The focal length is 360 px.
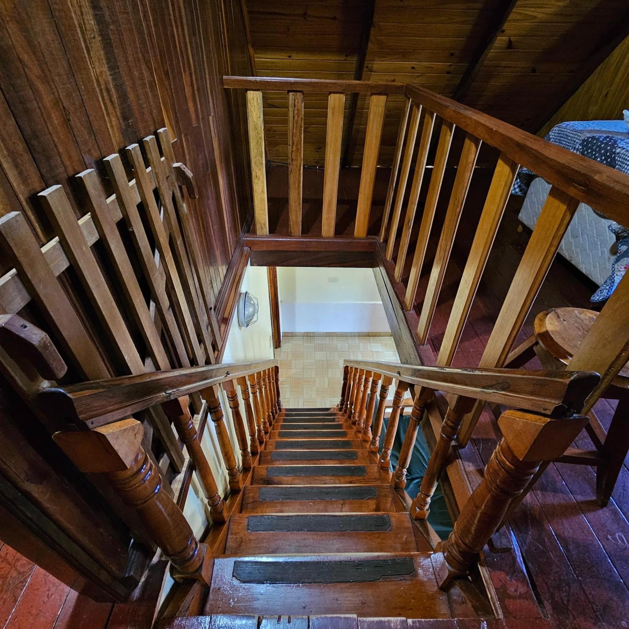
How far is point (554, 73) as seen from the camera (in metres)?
3.07

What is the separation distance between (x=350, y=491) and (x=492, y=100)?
11.8 ft

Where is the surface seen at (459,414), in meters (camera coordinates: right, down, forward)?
(0.42, 0.29, 1.04)

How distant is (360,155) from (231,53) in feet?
6.50

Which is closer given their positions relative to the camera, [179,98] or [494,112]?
[179,98]

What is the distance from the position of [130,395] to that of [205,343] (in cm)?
95

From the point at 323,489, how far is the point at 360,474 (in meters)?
0.36

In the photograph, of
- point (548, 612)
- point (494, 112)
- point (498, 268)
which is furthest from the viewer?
point (494, 112)

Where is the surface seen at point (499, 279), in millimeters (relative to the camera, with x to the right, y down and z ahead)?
(1196, -227, 2311)

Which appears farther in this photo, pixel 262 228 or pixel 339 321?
pixel 339 321

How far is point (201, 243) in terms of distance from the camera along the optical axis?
5.50 feet

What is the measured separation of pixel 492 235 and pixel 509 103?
3091mm

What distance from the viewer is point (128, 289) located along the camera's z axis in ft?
3.06

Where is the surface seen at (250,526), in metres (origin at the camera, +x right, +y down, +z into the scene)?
(-0.23, 0.77, 1.30)

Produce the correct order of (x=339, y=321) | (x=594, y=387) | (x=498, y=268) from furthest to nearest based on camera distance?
1. (x=339, y=321)
2. (x=498, y=268)
3. (x=594, y=387)

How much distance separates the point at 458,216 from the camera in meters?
1.40

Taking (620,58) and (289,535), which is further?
(620,58)

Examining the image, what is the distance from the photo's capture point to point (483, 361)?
123 cm

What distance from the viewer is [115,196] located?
92 cm

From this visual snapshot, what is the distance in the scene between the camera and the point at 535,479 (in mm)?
927

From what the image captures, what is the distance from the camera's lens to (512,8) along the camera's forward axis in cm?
244

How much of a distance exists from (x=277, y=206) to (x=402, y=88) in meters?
1.38

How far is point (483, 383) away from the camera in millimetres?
816
